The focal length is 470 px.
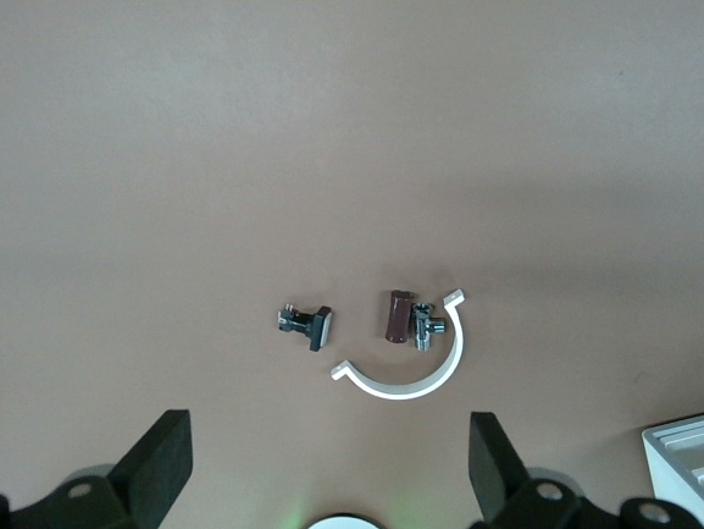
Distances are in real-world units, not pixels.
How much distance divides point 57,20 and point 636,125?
2.178 ft

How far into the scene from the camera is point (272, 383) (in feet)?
2.114

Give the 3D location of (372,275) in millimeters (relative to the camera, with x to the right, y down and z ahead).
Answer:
(26, 14, 595)

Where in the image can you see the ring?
[437, 379]

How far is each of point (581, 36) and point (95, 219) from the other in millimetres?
608

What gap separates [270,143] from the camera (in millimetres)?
555

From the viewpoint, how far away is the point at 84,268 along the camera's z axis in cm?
61.1

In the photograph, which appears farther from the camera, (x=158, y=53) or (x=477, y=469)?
(x=158, y=53)

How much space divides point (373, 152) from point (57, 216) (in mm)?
402

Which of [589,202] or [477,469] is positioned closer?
[477,469]

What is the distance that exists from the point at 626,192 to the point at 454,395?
1.091 ft

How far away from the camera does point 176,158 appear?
0.565 meters

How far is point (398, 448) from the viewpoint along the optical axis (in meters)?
0.663

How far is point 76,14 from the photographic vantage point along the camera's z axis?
0.525 meters

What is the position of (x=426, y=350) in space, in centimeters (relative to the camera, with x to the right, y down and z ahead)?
(9.5, 10.9, 60.4)

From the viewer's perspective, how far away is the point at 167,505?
0.133 meters

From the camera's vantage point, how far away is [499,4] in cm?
50.1

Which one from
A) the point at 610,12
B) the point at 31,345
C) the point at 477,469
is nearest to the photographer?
the point at 477,469
